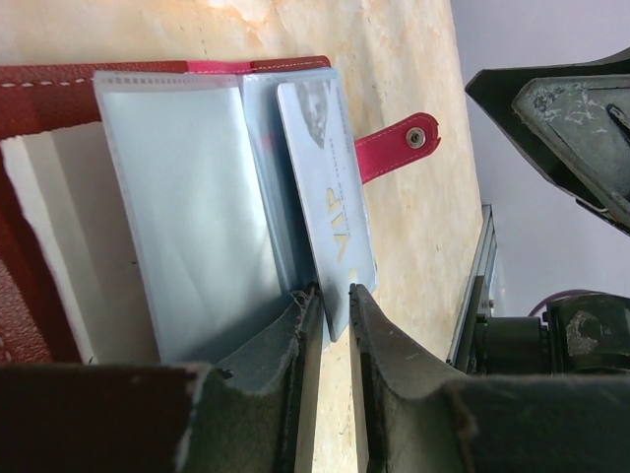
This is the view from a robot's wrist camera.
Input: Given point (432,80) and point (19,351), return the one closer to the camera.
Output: Point (19,351).
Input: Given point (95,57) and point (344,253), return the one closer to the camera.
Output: Point (95,57).
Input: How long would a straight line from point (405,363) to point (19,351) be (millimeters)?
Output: Approx. 69 mm.
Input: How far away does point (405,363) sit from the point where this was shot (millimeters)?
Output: Approx. 80 mm.
